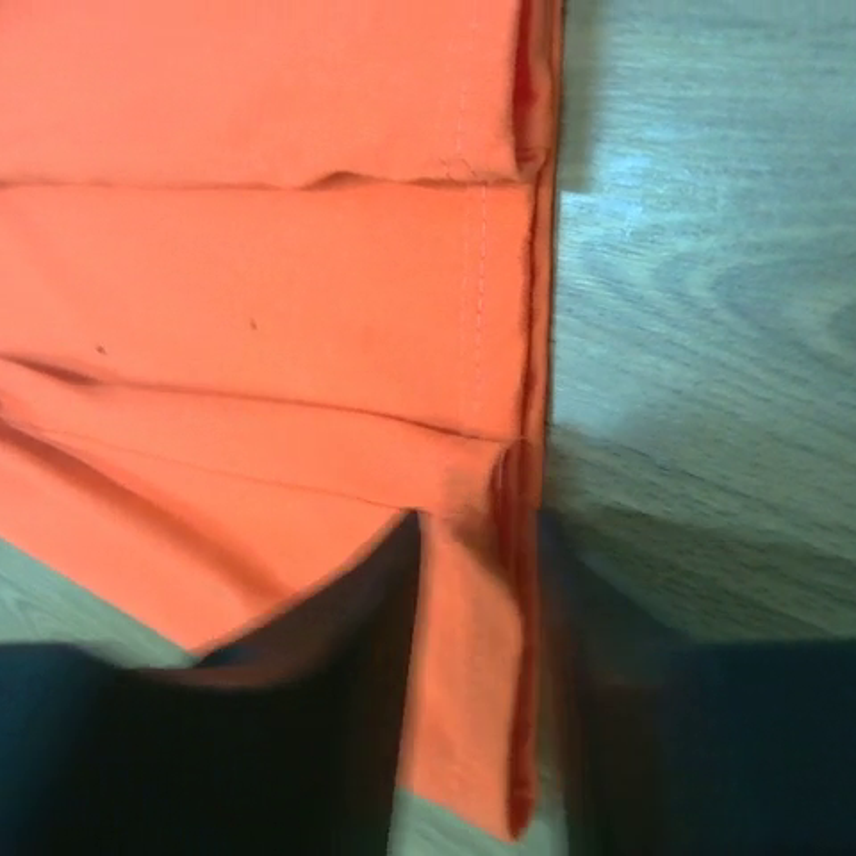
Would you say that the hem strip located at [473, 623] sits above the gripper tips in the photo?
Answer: No.
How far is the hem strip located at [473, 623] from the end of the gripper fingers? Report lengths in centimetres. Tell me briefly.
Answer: From the fingertips, the distance to the hem strip located at [473, 623] comes to 3.1 cm.
